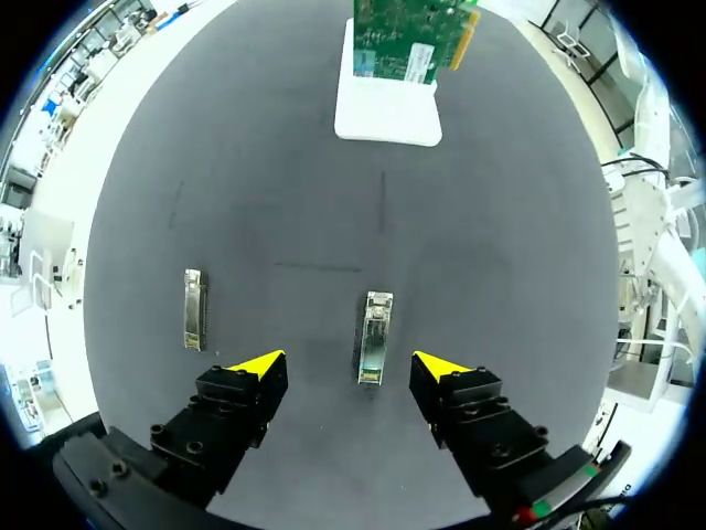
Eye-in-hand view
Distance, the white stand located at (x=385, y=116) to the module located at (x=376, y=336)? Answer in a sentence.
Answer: Between the white stand located at (x=385, y=116) and the module located at (x=376, y=336), the distance is 15.7 centimeters.
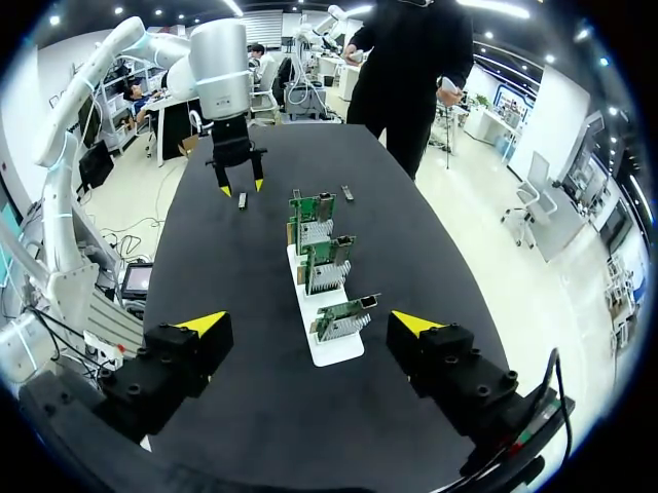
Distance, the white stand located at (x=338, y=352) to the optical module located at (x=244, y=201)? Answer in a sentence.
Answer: Between the white stand located at (x=338, y=352) and the optical module located at (x=244, y=201), the distance is 37.6 centimeters.
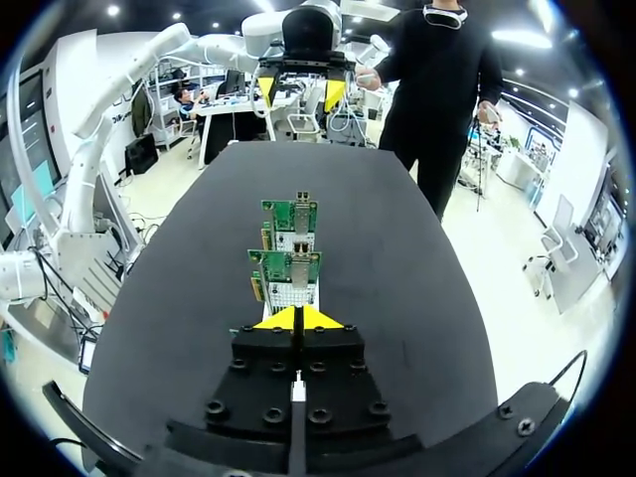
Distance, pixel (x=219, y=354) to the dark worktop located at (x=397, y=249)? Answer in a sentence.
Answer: Between pixel (x=219, y=354) and the dark worktop located at (x=397, y=249), the distance is 35.5 centimeters.
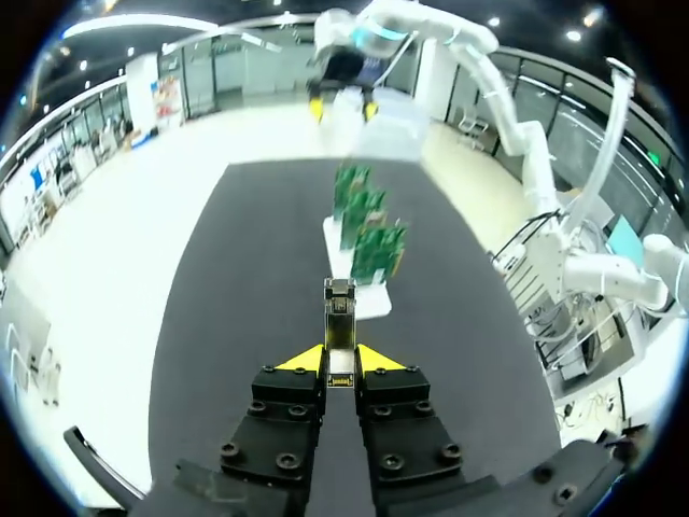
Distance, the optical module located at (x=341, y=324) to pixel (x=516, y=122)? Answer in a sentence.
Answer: Between the optical module located at (x=341, y=324) and pixel (x=516, y=122), the distance is 87.6 centimeters.
